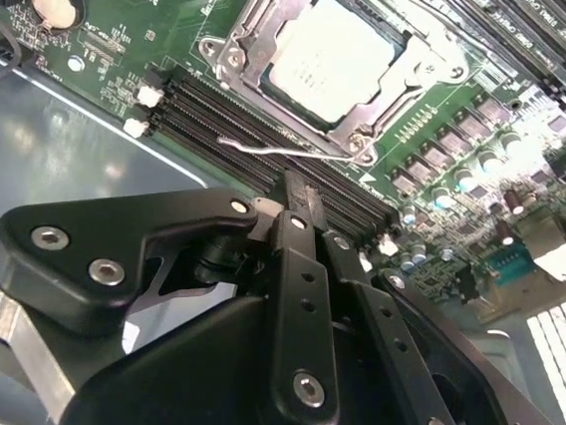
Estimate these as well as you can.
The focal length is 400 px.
The point at 494,141 is further than the point at 462,15 by how much? Roughly 35 mm
I'd like the distance from the camera to the point at 332,294. Roughly 108 mm
The point at 462,15 to the point at 494,141, how far? Roughly 64 mm
How far does the point at 388,324 lie from the point of view of this shot? Roughly 91 mm
Could you estimate how far the point at 287,31 is from the camera? Roughly 165 mm
how far away is the point at 8,297 from the camera in this shot Roughly 68 mm
The point at 424,237 — depth? Roughly 239 mm
how far is the point at 388,324 from the point at 424,237 in real life Roughly 160 mm
